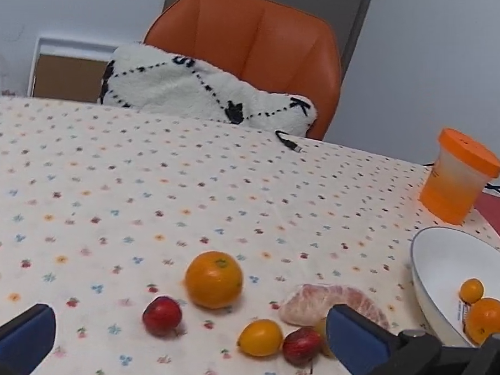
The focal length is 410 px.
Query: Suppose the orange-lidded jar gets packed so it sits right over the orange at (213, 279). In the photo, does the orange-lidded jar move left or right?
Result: left
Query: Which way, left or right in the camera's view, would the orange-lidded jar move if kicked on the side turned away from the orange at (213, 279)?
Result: left
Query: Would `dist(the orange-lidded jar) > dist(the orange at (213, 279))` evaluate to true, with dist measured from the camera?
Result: yes
